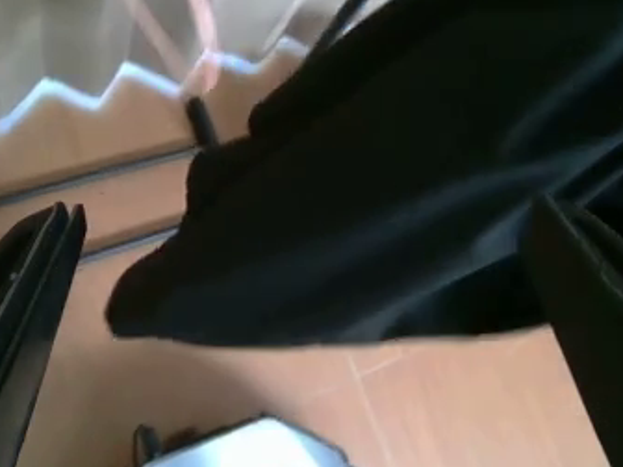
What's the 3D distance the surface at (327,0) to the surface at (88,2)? Approx. 0.59 meters
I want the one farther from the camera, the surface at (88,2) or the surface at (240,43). The surface at (240,43)
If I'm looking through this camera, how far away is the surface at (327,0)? Approx. 1.41 meters
